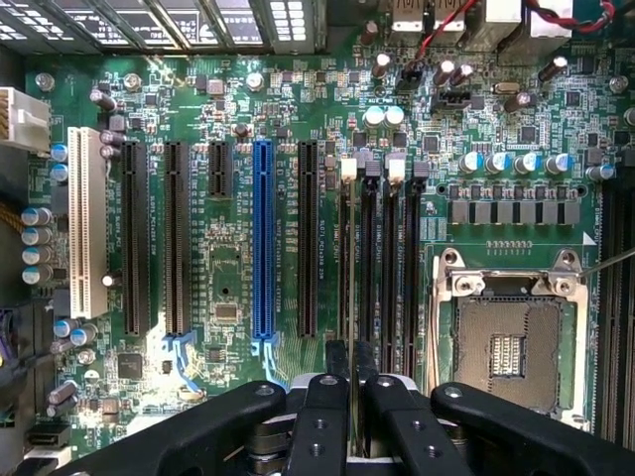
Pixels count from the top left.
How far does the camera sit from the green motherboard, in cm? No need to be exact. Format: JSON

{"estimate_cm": 18}

